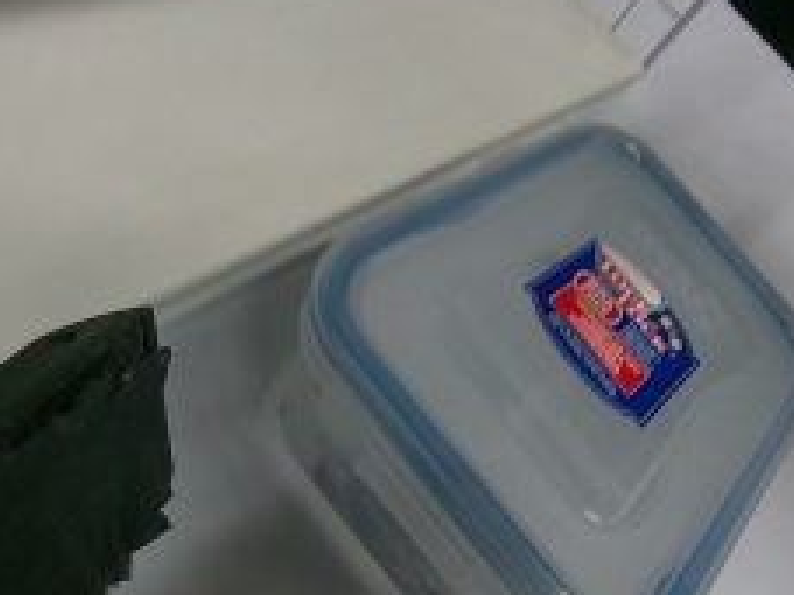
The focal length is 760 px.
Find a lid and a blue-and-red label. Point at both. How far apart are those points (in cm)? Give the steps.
Lid: at (568, 348), depth ≈ 14.8 cm
Blue-and-red label: at (610, 323), depth ≈ 15.9 cm
Difference in the image plane ≈ 1.1 cm
Depth difference = 15.9 - 14.8 = 1.1 cm
Total distance = sqrt(difference in the image plane^2 + depth difference^2) = sqrt(1.1^2 + 1.1^2) = 1.6 cm
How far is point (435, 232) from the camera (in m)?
0.15
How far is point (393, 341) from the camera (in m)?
0.13
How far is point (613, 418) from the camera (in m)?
0.15
